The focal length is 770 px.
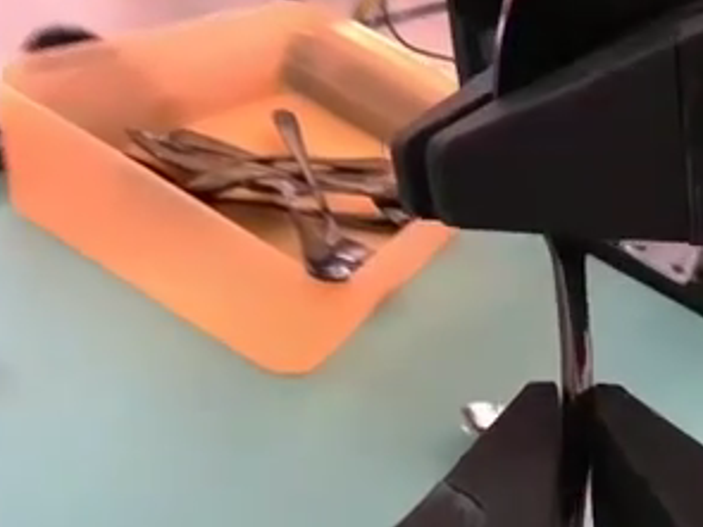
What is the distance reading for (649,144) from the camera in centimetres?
10.5

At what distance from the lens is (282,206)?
0.456 meters

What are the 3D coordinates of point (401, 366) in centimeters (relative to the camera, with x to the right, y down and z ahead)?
(2.6, 5.0, 38.1)

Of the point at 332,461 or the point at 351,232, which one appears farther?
the point at 351,232

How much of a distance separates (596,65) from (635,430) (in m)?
0.051

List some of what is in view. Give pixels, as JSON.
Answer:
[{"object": "thin black-handled metal spoon", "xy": [565, 311]}]

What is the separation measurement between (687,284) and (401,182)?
44.8cm

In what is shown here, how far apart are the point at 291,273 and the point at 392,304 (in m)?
0.114

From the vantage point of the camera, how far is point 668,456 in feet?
0.248

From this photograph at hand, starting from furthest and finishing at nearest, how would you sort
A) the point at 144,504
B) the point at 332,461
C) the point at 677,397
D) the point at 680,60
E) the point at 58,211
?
the point at 677,397 → the point at 58,211 → the point at 332,461 → the point at 144,504 → the point at 680,60

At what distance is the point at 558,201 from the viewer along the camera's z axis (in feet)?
0.344

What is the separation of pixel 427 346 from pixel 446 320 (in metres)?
0.028

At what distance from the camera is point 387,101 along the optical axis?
1.827ft

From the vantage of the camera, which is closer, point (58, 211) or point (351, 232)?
point (58, 211)

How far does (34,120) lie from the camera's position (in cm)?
35.7

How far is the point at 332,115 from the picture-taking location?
57.0 cm

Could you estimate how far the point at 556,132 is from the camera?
0.336ft

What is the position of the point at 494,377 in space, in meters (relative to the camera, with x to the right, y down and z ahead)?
(0.074, 0.059, 0.392)
